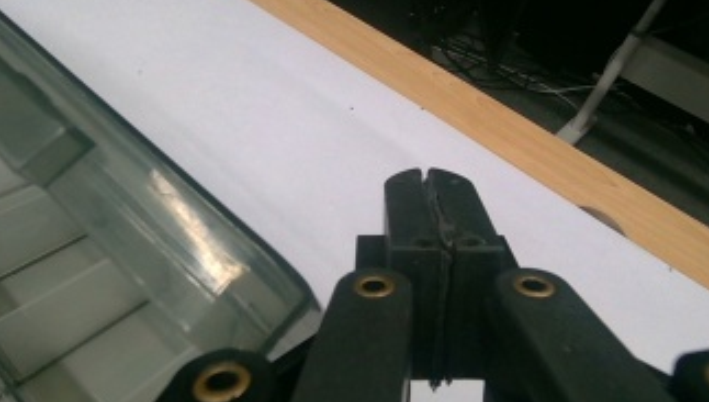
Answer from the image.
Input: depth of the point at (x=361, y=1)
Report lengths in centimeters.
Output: About 152.1 centimeters.
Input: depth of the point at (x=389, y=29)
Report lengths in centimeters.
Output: About 154.4 centimeters.
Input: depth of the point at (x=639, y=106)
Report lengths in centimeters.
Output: About 178.1 centimeters.
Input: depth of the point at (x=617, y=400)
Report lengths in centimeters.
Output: About 4.7 centimeters.
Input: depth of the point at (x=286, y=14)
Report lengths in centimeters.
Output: About 45.5 centimeters.
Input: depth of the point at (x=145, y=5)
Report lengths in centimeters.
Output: About 38.1 centimeters.
